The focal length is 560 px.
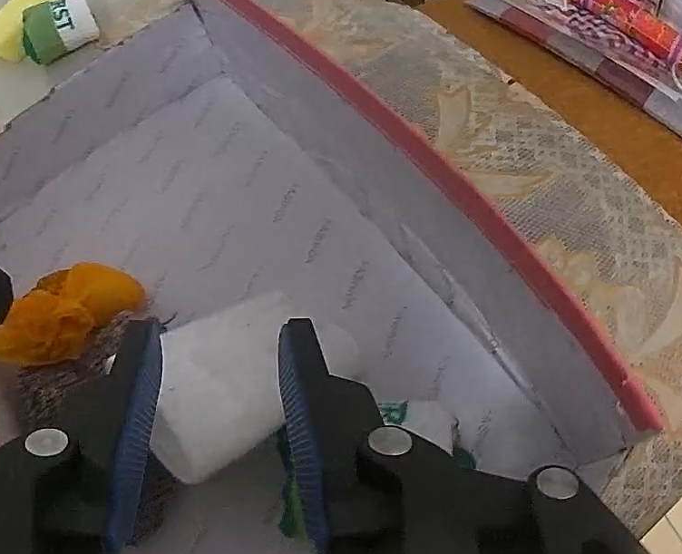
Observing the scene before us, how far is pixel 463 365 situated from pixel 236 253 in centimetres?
11.0

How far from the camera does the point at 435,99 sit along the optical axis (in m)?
0.278

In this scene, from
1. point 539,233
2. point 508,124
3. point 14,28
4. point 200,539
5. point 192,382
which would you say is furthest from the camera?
point 14,28

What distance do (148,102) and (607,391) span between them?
0.875 feet

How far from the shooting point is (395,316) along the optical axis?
0.723 ft

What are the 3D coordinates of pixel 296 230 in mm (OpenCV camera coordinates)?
(-20, -20, 245)

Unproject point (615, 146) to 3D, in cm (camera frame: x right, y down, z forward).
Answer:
(31.8, -13.2, 56.8)

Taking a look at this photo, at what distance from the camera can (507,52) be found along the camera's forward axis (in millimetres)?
652

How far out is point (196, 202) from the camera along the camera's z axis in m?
0.259

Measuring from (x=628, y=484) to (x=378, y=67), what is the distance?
0.796 ft

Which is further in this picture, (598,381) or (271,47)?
(271,47)

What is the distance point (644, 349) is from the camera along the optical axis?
0.679 feet

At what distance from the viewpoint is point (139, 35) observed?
0.252 metres

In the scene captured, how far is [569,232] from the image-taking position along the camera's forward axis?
0.772 feet

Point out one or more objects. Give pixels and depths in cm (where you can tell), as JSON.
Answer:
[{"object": "open cardboard box", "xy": [412, 136], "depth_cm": 15.1}, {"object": "white roll", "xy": [233, 381]}]

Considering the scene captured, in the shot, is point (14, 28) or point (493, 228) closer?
point (493, 228)

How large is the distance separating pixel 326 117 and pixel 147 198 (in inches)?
4.27

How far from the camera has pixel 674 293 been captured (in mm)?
215
